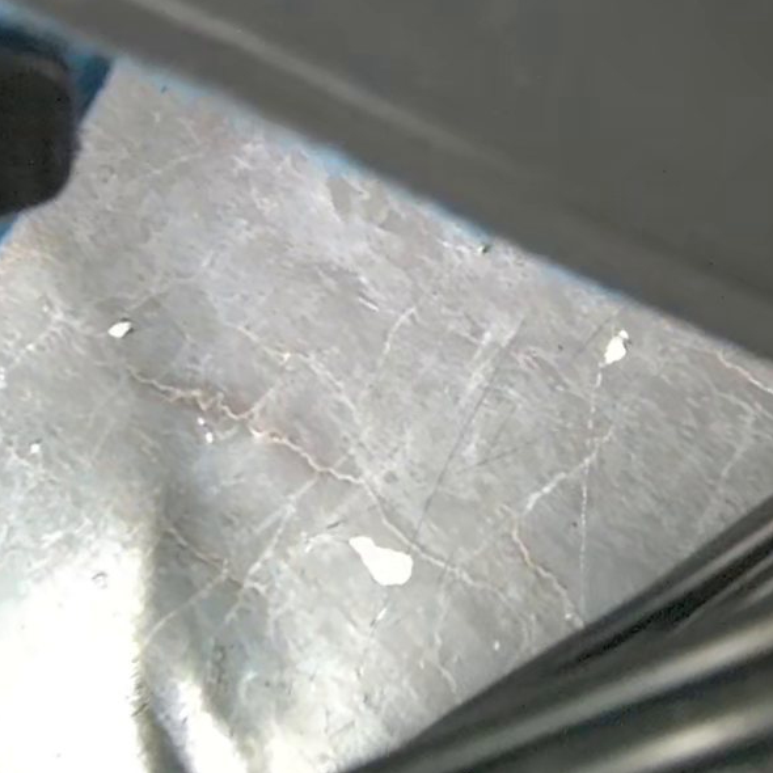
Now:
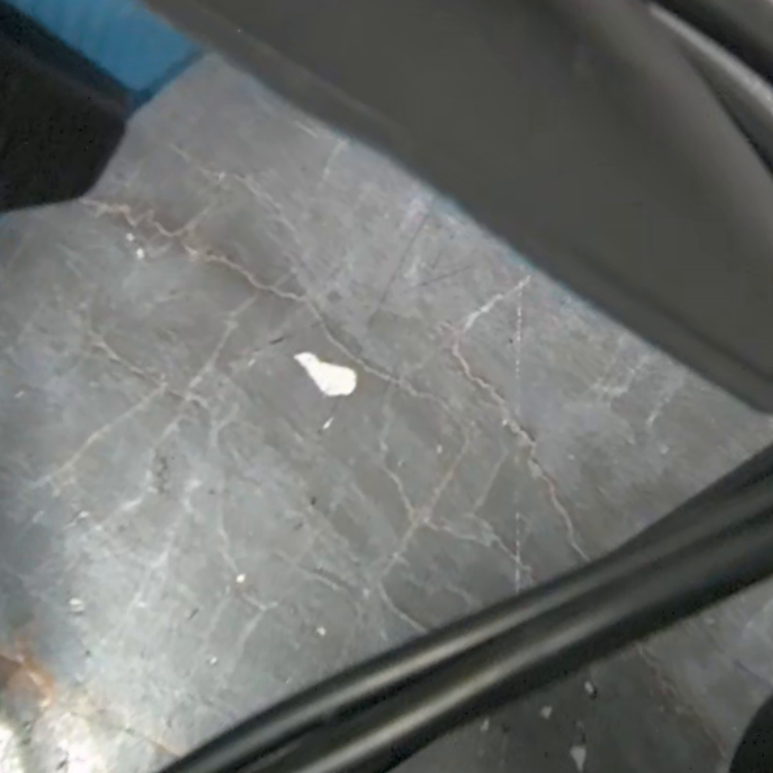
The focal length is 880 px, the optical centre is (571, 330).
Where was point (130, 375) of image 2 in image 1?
[195, 561]
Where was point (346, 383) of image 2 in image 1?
[401, 571]
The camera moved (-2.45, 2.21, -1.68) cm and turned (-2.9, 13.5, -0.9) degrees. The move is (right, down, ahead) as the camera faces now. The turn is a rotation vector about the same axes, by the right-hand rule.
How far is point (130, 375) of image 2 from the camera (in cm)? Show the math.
In image 1: (195, 561)
Lens distortion: small, but non-square pixels can throw off triangulation
Depth ≈ 15.4 cm
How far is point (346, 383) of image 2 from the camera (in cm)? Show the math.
In image 1: (401, 571)
Lens distortion: small, but non-square pixels can throw off triangulation
Depth ≈ 16.2 cm
